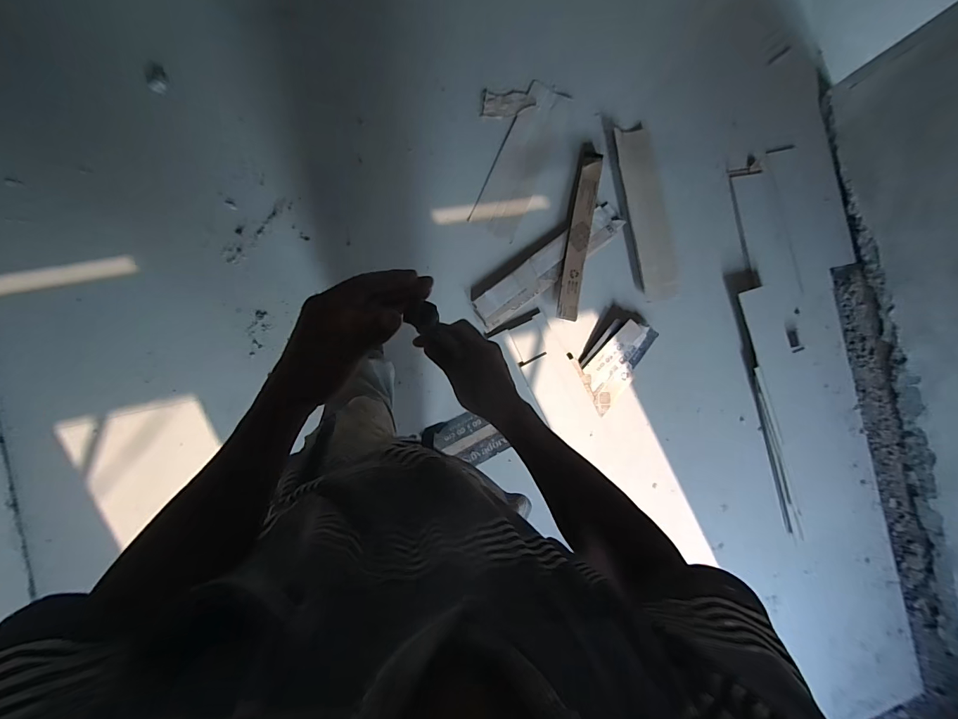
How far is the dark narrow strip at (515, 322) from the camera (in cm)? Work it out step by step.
Opposite edges: (485, 336), (539, 311)
Real span ≈ 20.0 cm
Apparent span = √((539 − 485)² + (336 − 311)²) = 60 px
Focal length ≈ 410 px
Depth = focal length × real span / apparent span = 410 × 20.0 / 60 = 136.7 cm
